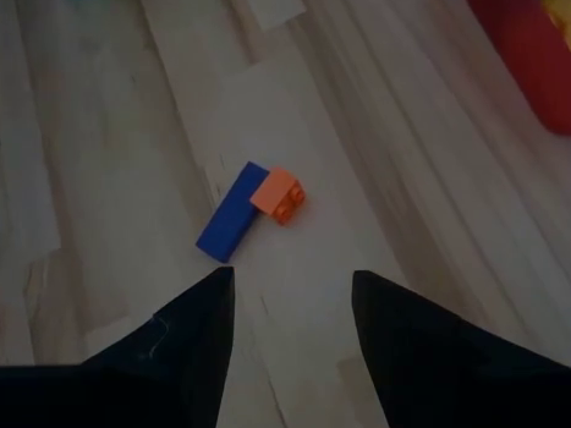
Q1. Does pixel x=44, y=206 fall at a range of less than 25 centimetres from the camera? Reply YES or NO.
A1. NO

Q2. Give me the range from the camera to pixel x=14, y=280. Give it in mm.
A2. 333 millimetres

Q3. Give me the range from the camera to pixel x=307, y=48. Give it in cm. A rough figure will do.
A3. 33 centimetres

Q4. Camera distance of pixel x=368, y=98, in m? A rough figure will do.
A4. 0.31 metres

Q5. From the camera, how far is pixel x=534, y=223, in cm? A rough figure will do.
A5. 26 centimetres

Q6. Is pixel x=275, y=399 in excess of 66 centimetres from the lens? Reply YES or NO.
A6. NO

